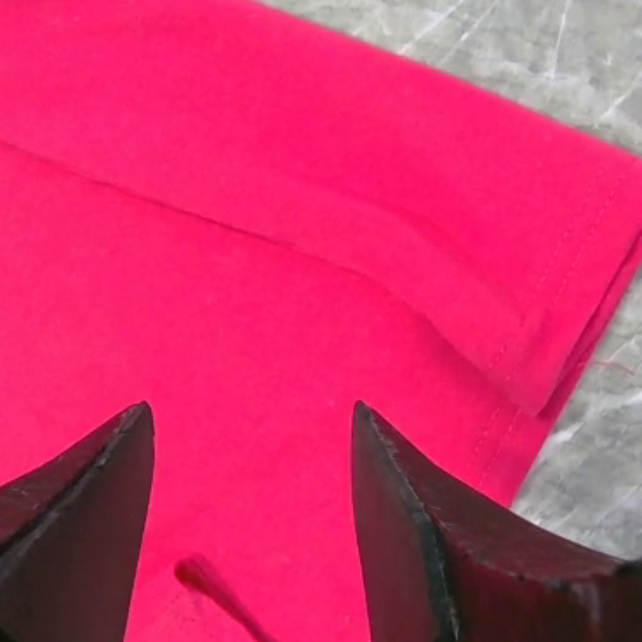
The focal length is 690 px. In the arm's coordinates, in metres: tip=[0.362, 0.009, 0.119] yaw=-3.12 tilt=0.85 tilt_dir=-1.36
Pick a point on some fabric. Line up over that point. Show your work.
Fabric: pixel (37, 183)
Spot straight below the gripper: (323, 375)
Offset right in the image ≈ -0.114 m
Offset up in the image ≈ 0.073 m
Image right, in the arm's axes = (cos(yaw), sin(yaw)) = (cos(-3.12), sin(-3.12)) = (-1.000, -0.022)
Image up, in the arm's axes = (-sin(yaw), cos(yaw)) = (0.022, -1.000)
Move = offset right × image right + offset up × image up = -0.114 × (-1.000, -0.022) + 0.073 × (0.022, -1.000) = (0.116, -0.070) m
Goal = tip + move = (0.362, 0.009) + (0.116, -0.070) = (0.478, -0.061) m
Distance to move = √(0.116² + (-0.070)²) = 0.135 m
Lined up already (within 0.02 m)? 0.135 ≥ 0.02, so no
